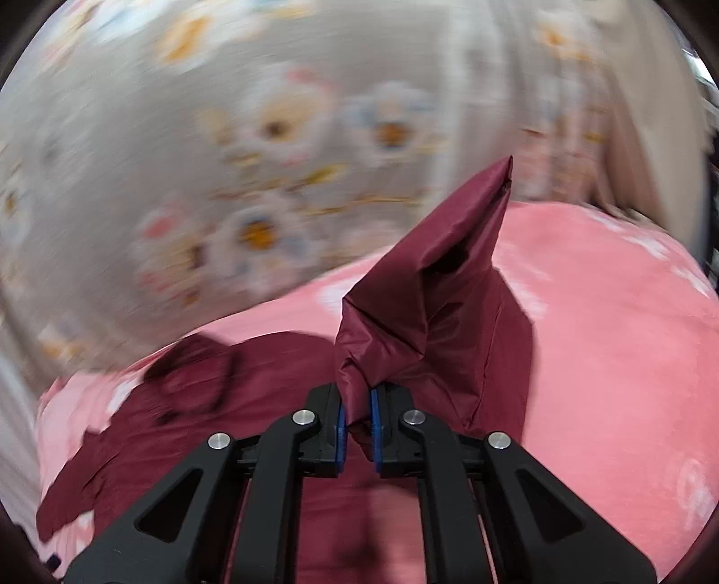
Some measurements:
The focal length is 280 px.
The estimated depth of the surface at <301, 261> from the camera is 54.4 cm.
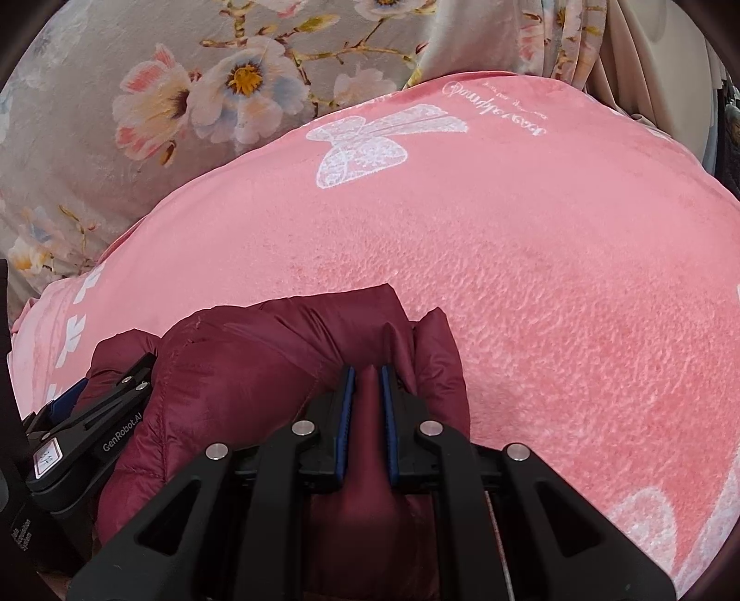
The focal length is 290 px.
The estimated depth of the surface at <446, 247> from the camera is 17.9 cm.
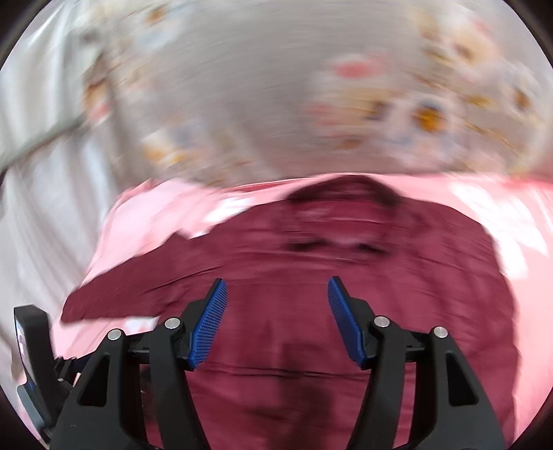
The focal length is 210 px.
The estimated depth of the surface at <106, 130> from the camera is 44.0 cm.
